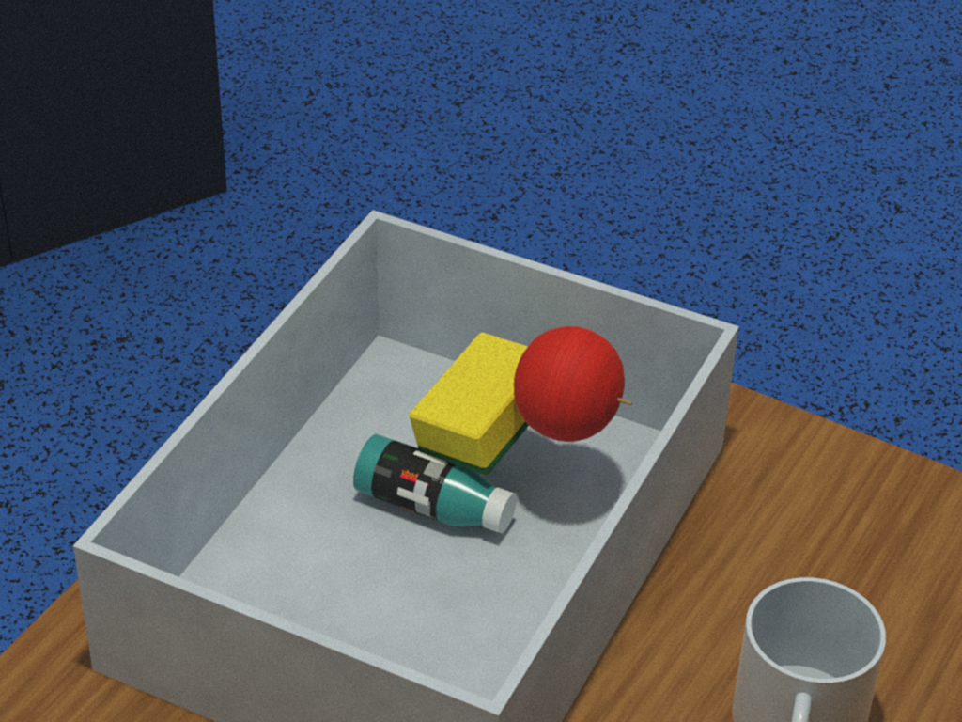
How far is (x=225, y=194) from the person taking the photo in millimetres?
3074

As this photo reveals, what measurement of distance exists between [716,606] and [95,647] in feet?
1.404

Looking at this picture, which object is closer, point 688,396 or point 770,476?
point 688,396

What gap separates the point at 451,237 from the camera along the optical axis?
61.32 inches

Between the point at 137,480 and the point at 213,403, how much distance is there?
0.088 meters

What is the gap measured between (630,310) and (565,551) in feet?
0.604

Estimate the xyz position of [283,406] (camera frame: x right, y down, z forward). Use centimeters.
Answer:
(-14.6, 3.4, 152.2)

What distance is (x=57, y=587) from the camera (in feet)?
8.114

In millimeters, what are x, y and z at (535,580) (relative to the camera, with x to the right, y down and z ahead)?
(39, 155, 1453)

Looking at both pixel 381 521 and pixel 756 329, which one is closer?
pixel 381 521

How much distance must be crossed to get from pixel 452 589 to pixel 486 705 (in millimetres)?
232

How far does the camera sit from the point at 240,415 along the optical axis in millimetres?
1459

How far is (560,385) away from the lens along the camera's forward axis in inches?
55.17

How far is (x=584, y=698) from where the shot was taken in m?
1.378

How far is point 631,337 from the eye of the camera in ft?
5.015

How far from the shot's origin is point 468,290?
1576 millimetres
